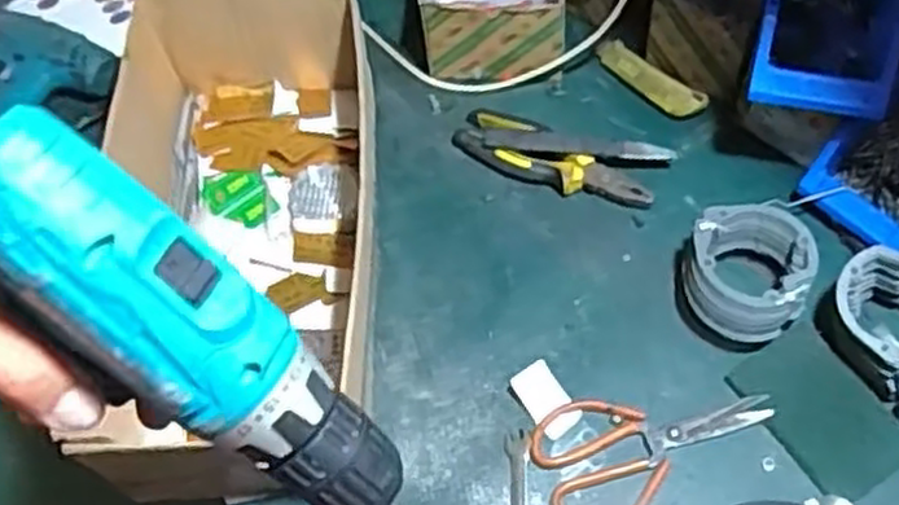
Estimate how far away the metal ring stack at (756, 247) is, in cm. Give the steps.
Opposite edges: (748, 204), (748, 348)
Actual size across the view ≈ 12.5 cm
Size in the image = 348 - 204 = 144 px
Focal length ≈ 910 px
Distance from the camera = focal length × actual size / size in the image = 910 × 12.5 / 144 = 79.0 cm
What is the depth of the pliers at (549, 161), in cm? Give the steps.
Opposite edges: (460, 127), (667, 168)
Actual size across the view ≈ 20.3 cm
Size in the image = √((667 - 460)² + (168 - 127)²) = 211 px
Distance from the camera = focal length × actual size / size in the image = 910 × 20.3 / 211 = 87.5 cm
